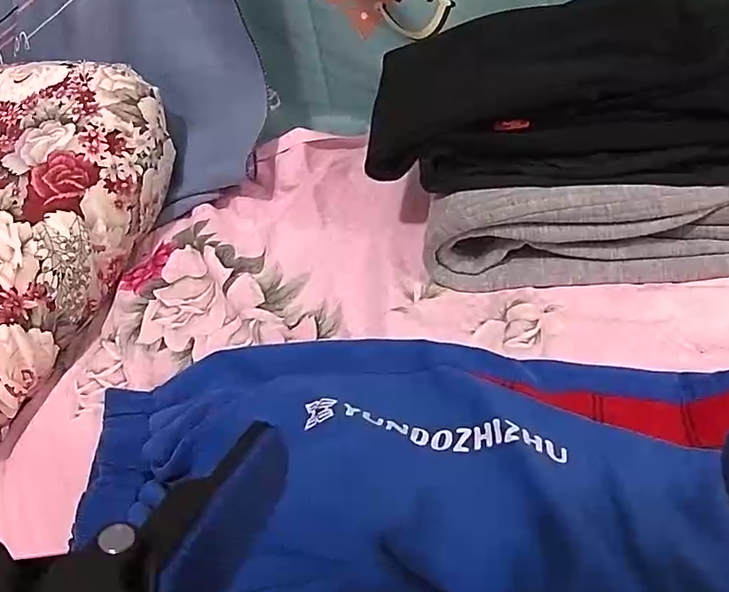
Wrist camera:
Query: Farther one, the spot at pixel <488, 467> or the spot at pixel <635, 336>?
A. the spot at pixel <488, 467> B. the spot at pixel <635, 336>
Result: B. the spot at pixel <635, 336>
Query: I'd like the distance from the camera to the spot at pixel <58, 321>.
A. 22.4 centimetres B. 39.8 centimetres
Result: B. 39.8 centimetres
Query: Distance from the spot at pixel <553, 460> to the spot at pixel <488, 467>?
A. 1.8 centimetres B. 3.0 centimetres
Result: B. 3.0 centimetres
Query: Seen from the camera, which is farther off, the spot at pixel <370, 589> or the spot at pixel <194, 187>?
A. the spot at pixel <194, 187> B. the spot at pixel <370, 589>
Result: A. the spot at pixel <194, 187>
